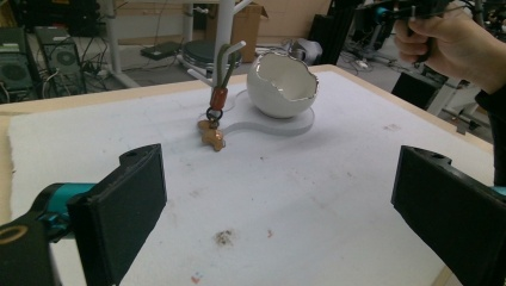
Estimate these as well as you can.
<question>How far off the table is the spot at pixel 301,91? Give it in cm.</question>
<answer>6.0 cm</answer>
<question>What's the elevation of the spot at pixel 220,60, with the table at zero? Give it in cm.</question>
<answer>13.0 cm</answer>
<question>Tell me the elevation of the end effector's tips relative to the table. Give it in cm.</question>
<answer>19.1 cm</answer>
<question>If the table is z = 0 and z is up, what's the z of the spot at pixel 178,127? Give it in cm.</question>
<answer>0.0 cm</answer>
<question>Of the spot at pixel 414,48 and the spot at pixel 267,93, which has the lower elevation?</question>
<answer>the spot at pixel 267,93</answer>
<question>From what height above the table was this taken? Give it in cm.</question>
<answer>26.2 cm</answer>
